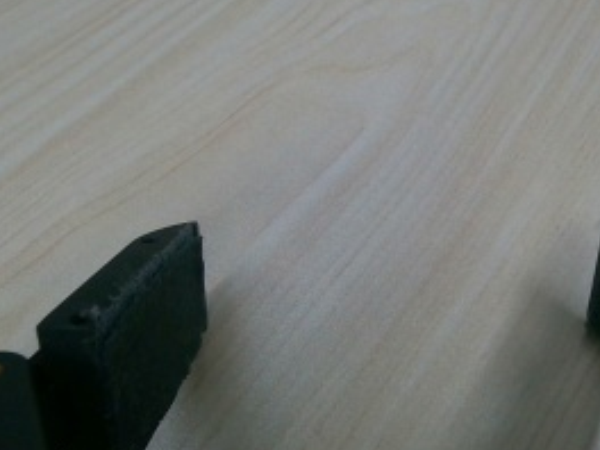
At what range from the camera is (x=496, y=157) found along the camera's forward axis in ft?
0.386

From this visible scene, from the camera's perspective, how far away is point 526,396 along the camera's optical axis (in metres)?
0.093

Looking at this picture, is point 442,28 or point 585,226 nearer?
point 585,226

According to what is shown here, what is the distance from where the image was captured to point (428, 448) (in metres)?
0.091

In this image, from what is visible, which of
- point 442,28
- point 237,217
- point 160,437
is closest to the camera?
point 160,437

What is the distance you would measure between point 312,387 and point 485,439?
0.034 metres

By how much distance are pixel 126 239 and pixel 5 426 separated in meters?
0.066

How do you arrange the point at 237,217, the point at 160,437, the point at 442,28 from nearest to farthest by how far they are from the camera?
the point at 160,437
the point at 237,217
the point at 442,28

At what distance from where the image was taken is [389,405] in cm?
9.5

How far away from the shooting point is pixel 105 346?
0.064 metres

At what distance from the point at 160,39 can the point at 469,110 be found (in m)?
0.090

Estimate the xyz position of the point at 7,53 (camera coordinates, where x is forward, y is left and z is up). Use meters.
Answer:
(0.149, 0.082, 0.049)

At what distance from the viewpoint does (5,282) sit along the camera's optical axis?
4.55 inches

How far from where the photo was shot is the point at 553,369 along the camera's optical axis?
0.309 feet

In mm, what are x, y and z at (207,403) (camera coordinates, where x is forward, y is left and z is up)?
(99, 18, -35)

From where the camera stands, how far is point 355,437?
93 millimetres

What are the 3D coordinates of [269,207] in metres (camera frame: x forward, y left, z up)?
(0.118, 0.007, 0.004)

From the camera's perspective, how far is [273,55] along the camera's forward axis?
140 millimetres

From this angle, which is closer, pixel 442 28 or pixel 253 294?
pixel 253 294

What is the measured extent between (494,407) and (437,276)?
0.029 m

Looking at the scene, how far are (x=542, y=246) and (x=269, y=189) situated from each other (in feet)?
0.212

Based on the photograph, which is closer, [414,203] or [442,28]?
[414,203]

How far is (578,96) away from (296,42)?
0.079 metres
